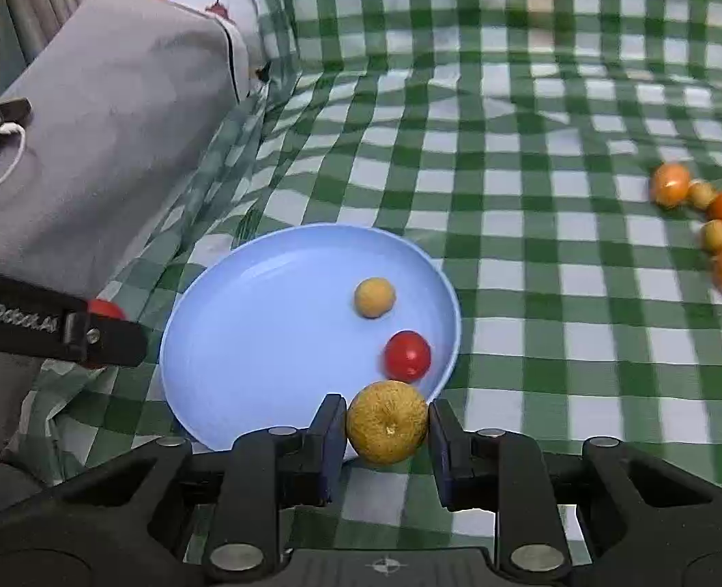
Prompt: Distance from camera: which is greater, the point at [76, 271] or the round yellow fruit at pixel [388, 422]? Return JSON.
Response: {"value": "point at [76, 271]"}

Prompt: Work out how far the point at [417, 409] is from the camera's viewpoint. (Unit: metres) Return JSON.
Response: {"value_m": 0.136}

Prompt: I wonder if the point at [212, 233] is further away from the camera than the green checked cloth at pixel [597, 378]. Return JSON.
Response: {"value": true}

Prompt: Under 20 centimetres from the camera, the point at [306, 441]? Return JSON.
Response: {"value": true}

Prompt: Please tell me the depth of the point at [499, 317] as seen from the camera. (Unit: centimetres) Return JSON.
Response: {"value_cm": 33.8}

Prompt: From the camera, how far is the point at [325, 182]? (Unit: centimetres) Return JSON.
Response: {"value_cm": 45.0}

